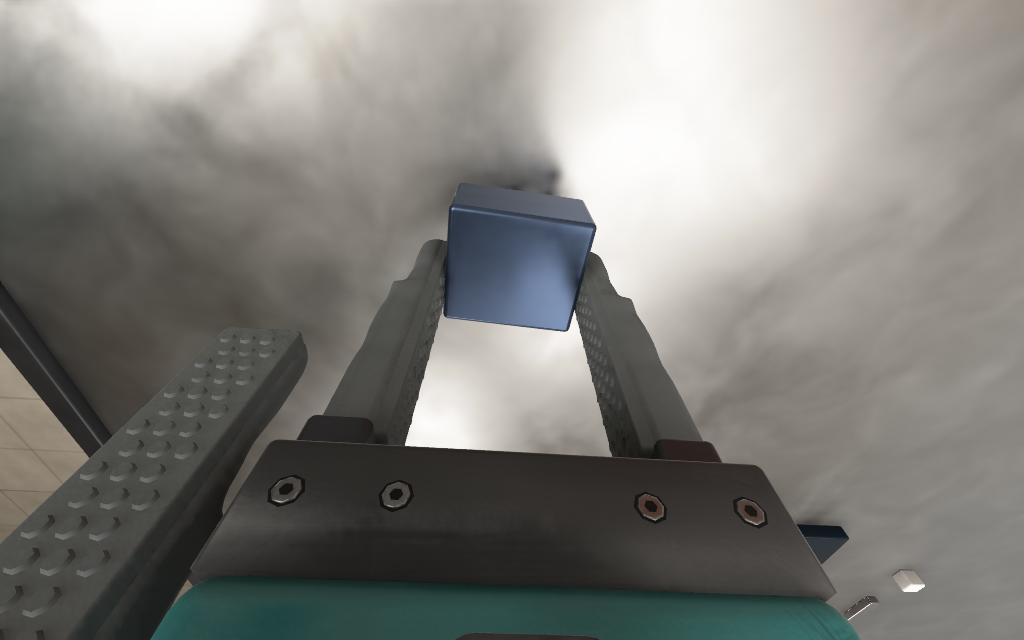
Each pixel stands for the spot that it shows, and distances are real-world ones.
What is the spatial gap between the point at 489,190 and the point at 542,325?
0.06 metres

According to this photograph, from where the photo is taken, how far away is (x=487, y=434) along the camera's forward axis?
273 millimetres

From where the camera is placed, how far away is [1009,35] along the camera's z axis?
149mm

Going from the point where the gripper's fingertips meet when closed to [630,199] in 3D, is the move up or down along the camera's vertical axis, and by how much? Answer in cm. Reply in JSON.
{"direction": "up", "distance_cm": 3.2}

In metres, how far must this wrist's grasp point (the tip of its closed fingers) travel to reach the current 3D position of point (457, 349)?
0.08

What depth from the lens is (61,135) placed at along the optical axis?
6.53 inches

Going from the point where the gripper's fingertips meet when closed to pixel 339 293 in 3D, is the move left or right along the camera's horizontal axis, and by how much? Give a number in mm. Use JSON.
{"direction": "left", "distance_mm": 92}

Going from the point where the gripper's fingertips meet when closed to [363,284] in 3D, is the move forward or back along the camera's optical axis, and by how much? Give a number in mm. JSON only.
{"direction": "forward", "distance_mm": 40}

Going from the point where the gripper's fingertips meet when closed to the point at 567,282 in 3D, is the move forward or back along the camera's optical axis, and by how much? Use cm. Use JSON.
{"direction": "back", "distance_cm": 2.5}

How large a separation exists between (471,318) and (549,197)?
0.180 feet

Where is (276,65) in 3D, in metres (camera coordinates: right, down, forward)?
(-0.092, -0.100, 0.153)

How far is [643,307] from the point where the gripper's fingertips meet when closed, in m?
0.09

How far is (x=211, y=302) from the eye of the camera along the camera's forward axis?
8.35 inches

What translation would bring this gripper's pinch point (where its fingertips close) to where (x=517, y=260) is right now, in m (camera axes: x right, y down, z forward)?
(0.002, 0.003, -0.030)

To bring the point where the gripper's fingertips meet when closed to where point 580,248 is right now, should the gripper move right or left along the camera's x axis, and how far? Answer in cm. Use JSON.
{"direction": "right", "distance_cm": 2.4}

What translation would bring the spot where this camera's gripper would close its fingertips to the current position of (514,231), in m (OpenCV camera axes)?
(0.001, -0.006, -0.036)

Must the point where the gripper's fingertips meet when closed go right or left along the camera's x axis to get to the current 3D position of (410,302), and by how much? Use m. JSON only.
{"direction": "left", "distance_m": 0.030}

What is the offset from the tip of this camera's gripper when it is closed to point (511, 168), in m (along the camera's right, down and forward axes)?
(0.000, -0.044, 0.008)

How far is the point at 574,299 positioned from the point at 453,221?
0.05 m

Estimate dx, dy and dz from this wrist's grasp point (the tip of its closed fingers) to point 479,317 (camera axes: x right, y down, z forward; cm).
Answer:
(-1.2, 2.3, -1.7)
